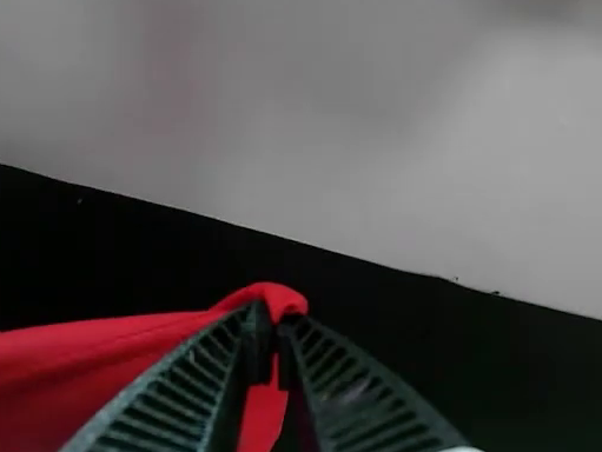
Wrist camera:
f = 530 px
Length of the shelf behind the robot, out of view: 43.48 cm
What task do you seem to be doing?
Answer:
Handling or folding cloth
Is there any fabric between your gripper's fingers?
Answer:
Yes, there is fabric between your fingers.
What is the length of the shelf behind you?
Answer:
The shelf behind you is 43.48 cm long.
I want the one farther from the camera, the spot at pixel (397,90) or the surface at (86,167).
Answer:
the surface at (86,167)
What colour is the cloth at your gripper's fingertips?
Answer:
The cloth is red.
